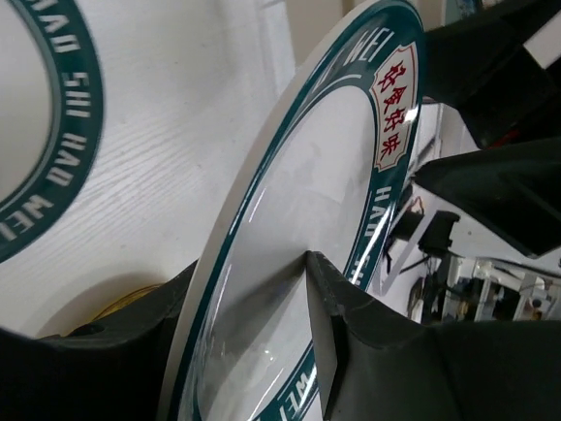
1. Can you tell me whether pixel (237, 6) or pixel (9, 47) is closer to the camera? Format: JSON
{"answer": "pixel (9, 47)"}
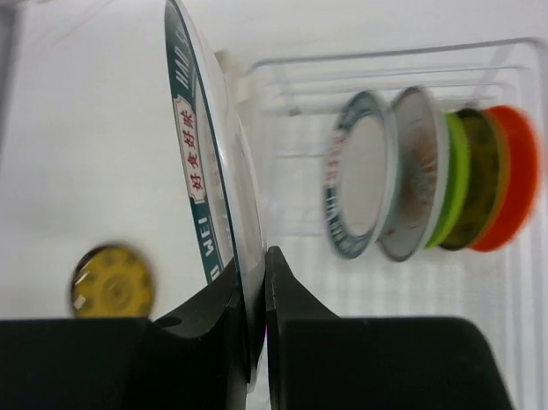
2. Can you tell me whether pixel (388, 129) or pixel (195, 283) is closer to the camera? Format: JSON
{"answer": "pixel (388, 129)"}
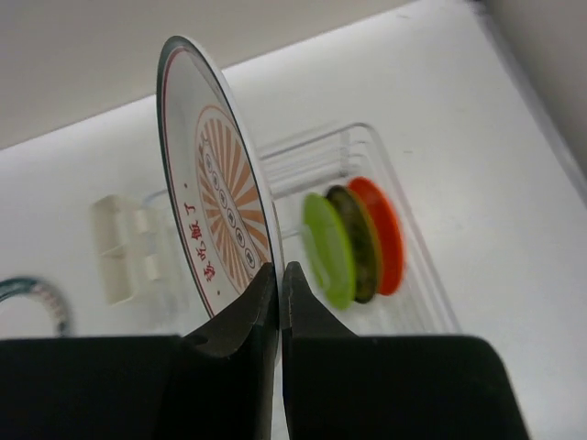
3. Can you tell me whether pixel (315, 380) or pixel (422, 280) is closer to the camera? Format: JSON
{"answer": "pixel (315, 380)"}
